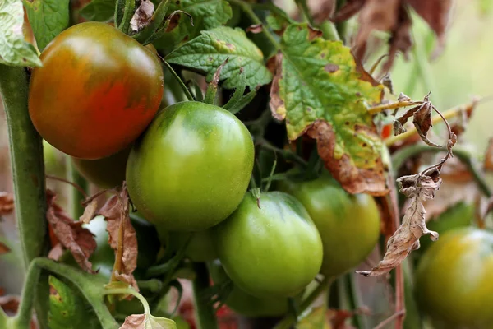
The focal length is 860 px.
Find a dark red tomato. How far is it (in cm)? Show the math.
Position in the image: (94, 91)
Edge pixels: (48, 142), (137, 42)
Span in pixels = sqrt((137 - 48)**2 + (142 - 42)**2) = 134 px
Real span ~ 6.4 cm
Distance from the camera = focal length * real span / span in pixels = 860 * 6.4 / 134 = 41.1 cm
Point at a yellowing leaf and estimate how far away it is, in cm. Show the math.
Position in the image: (329, 106)
Edge pixels: (288, 27), (375, 193)
Span in pixels = sqrt((375 - 288)**2 + (193 - 27)**2) = 187 px
Real span ~ 10.6 cm
Distance from the camera = focal length * real span / span in pixels = 860 * 10.6 / 187 = 48.7 cm
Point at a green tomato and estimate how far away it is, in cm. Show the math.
Position in the image: (191, 166)
Edge pixels: (149, 220), (232, 115)
Span in pixels = sqrt((232 - 149)**2 + (220 - 115)**2) = 134 px
Real span ~ 6.6 cm
Distance from the camera = focal length * real span / span in pixels = 860 * 6.6 / 134 = 42.4 cm
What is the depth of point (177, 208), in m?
0.425
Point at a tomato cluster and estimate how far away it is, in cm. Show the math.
Position in the image: (191, 175)
Edge pixels: (41, 67), (339, 274)
Span in pixels = sqrt((339 - 41)**2 + (274 - 67)**2) = 363 px
Real span ~ 18.3 cm
Distance from the camera = focal length * real span / span in pixels = 860 * 18.3 / 363 = 43.4 cm
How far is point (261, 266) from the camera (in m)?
0.451
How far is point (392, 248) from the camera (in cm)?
42.8
